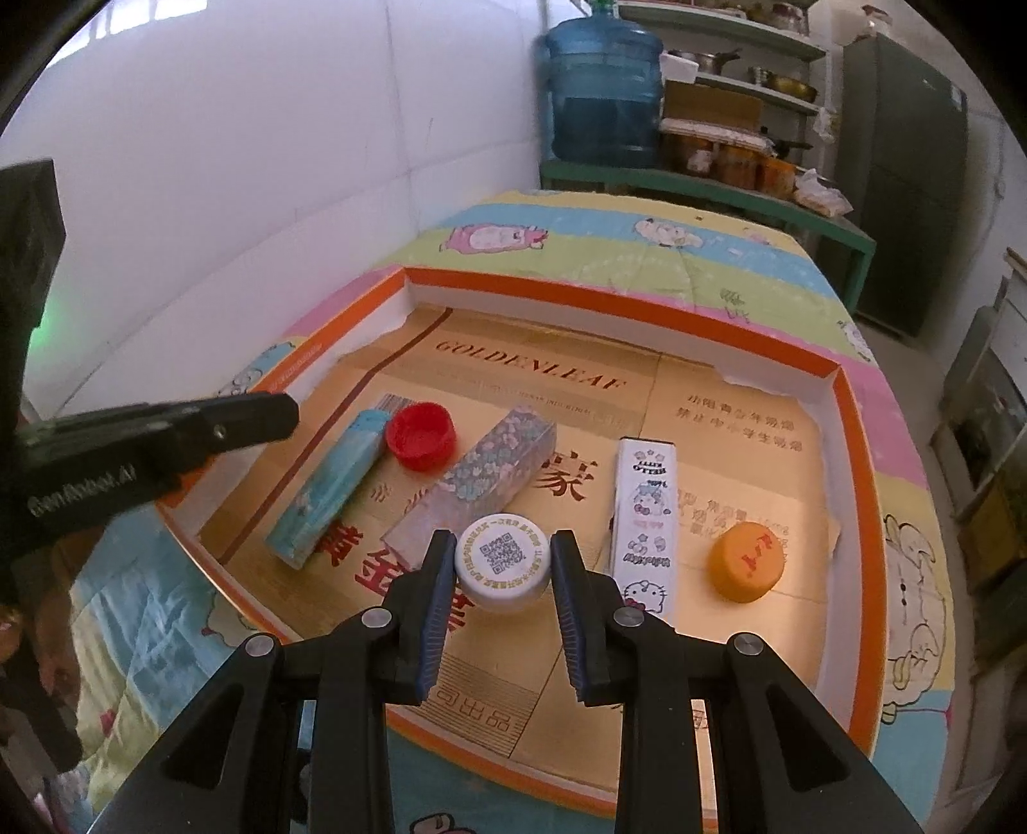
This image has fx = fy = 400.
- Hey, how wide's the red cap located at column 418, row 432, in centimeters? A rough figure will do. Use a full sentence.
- Measured across, the red cap located at column 418, row 432 comes to 3 centimeters.
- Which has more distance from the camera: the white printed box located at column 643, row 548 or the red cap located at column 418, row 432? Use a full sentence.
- Seen from the camera, of the red cap located at column 418, row 432 and the white printed box located at column 643, row 548 the further one is the red cap.
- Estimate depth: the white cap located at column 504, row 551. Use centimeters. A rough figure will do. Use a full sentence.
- The distance from the camera to the white cap located at column 504, row 551 is 12 centimeters.
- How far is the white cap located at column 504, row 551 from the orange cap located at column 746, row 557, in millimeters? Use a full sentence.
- The direct distance between the white cap located at column 504, row 551 and the orange cap located at column 746, row 557 works out to 89 millimeters.
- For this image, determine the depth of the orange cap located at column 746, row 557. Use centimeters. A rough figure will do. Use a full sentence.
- From the lens, the orange cap located at column 746, row 557 is about 12 centimeters away.
